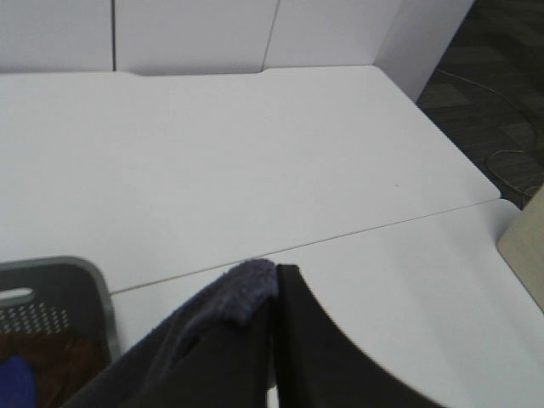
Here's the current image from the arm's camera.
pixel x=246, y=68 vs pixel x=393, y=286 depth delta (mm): 436
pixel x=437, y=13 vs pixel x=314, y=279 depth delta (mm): 677
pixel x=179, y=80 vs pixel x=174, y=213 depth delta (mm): 312
